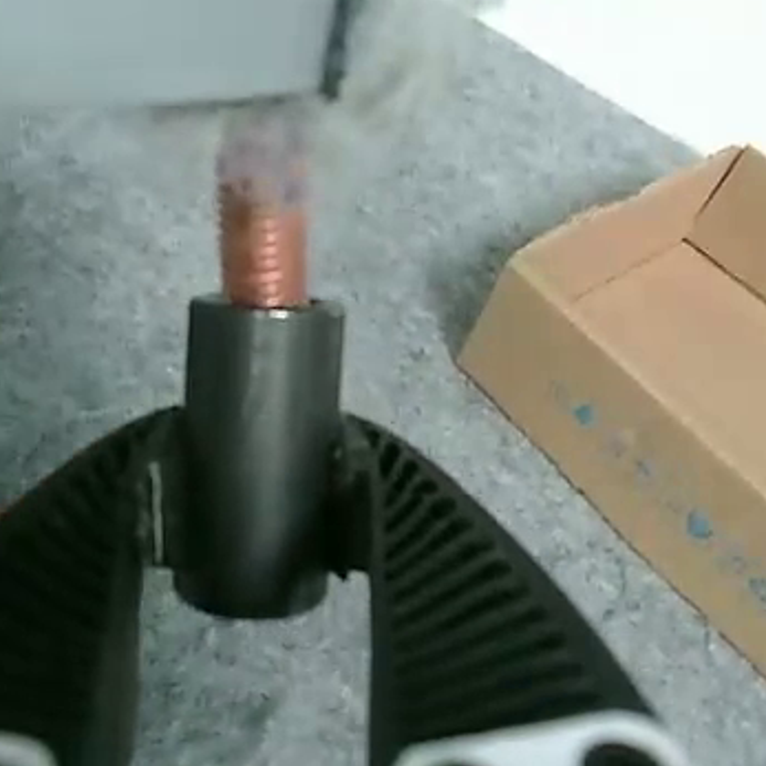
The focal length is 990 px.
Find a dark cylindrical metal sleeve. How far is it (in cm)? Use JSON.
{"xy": [263, 424], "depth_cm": 11.2}
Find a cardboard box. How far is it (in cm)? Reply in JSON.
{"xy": [729, 363], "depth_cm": 36.9}
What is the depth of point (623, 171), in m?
0.452
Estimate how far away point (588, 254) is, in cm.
34.6
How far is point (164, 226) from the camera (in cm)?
35.0
